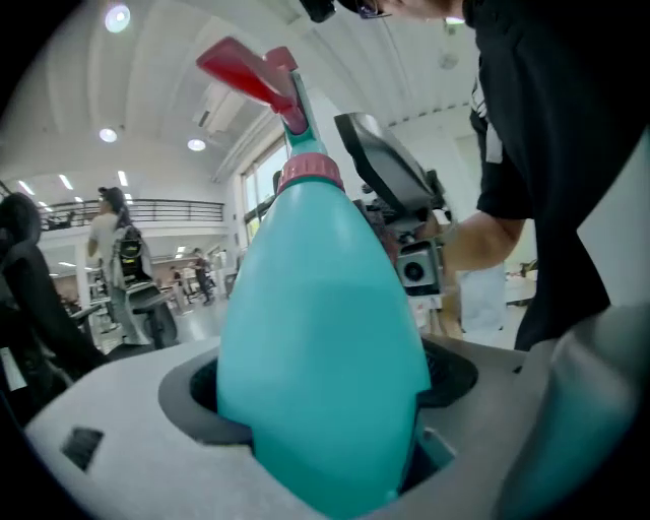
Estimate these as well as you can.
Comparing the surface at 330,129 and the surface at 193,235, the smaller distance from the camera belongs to the surface at 330,129.
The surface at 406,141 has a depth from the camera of 1.84 m.
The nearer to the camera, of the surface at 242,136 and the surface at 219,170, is the surface at 242,136.
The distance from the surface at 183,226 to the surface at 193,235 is 0.46 m.
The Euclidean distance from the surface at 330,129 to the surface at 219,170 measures 4.58 m.
